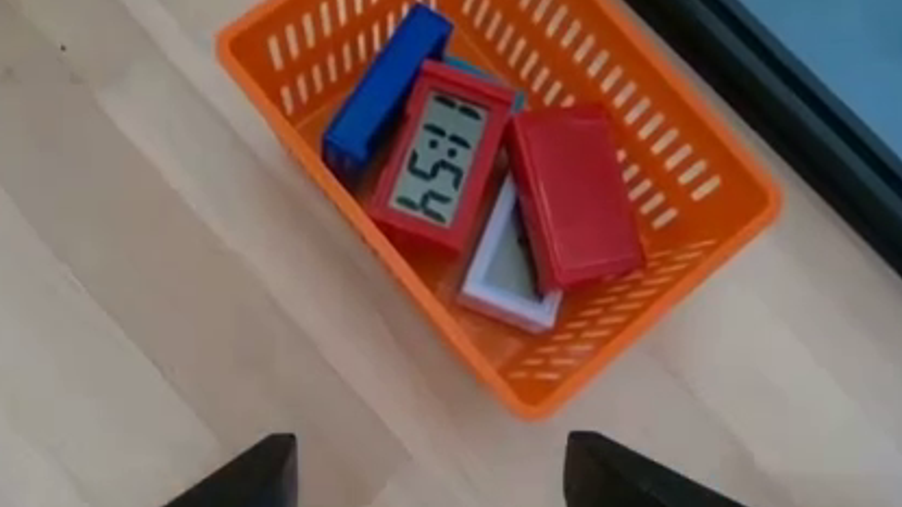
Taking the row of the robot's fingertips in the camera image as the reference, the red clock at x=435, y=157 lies above it.
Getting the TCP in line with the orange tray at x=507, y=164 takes 0.04 m right and 0.03 m up.
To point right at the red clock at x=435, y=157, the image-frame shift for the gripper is up.
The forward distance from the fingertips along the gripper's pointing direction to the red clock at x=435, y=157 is 0.15 m.
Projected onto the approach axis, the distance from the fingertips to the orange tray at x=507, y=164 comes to 0.17 m.
